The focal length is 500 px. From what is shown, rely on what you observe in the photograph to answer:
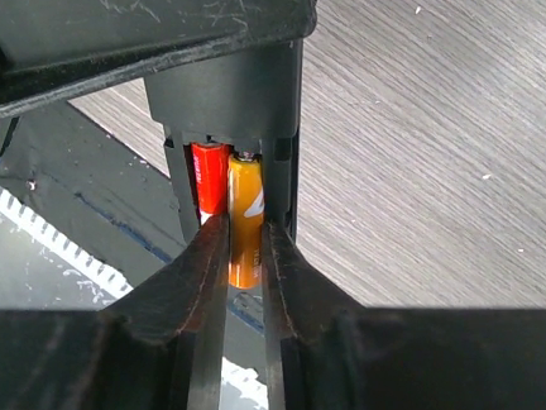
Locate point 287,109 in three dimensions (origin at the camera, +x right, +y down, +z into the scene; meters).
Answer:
(0.003, -0.022, 0.114)

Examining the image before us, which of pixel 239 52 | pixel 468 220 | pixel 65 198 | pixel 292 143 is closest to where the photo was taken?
pixel 239 52

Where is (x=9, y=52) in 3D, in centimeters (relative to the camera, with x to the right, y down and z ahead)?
(-5.8, -3.3, 10.4)

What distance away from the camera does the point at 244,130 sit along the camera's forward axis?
0.12 m

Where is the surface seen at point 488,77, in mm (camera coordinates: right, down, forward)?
(104, -61, 238)

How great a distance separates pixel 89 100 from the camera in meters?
0.31

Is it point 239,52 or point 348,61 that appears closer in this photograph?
point 239,52

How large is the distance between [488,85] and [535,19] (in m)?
0.04

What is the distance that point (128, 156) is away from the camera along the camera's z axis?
0.32 meters

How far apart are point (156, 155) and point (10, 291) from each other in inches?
8.64

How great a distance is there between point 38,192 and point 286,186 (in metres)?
0.29

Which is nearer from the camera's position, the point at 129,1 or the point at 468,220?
the point at 129,1

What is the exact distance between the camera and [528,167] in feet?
0.84

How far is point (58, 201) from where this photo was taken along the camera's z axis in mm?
359

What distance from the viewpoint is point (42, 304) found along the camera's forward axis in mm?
424

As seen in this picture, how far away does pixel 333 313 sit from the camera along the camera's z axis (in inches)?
3.12

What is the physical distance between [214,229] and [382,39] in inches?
6.29

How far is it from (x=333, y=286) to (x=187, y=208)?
0.07m

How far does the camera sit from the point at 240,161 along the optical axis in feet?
0.42

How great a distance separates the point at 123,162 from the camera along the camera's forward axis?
12.80 inches

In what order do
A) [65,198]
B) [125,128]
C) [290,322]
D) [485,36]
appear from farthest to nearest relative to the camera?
[65,198] > [125,128] > [485,36] > [290,322]

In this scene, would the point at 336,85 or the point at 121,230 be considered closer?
the point at 336,85

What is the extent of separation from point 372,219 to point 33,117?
233 millimetres
